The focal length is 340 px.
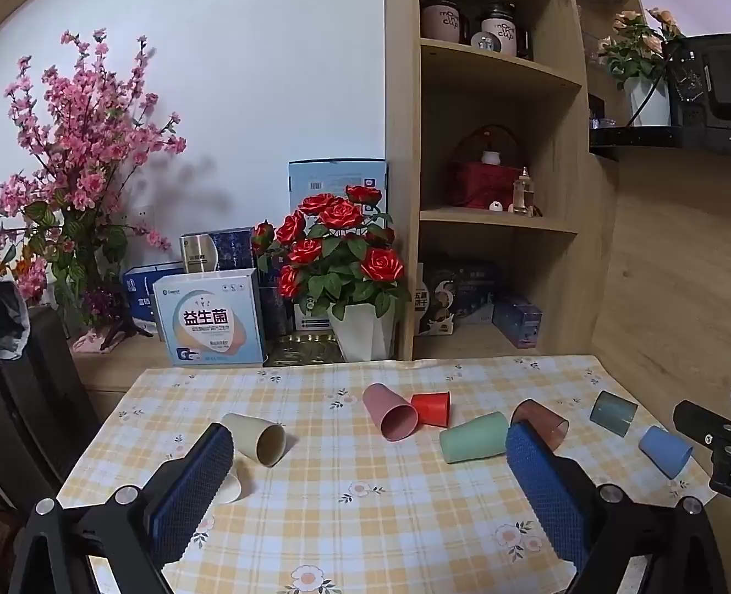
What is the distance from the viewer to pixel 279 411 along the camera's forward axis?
61.4 centimetres

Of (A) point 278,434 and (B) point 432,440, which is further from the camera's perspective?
(B) point 432,440

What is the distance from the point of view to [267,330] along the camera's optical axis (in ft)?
3.09

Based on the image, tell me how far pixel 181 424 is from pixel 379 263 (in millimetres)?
494

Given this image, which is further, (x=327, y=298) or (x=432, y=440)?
(x=327, y=298)

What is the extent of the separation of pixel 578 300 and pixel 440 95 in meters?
0.70

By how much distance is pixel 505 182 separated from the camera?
0.83 metres

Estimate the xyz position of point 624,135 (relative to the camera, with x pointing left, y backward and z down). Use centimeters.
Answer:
(-54.0, -49.8, -35.8)

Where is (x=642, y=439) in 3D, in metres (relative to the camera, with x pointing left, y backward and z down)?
(-0.528, -0.436, 0.255)

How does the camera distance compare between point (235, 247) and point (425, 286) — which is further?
point (425, 286)

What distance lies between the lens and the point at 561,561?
0.28 m

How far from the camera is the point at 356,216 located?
589mm

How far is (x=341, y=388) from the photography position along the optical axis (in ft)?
2.27

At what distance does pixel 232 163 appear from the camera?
0.93 meters

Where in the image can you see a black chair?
(23, 401)

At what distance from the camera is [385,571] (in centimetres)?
30.6

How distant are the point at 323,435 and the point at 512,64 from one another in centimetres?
85.1

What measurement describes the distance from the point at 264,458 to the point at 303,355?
415 mm
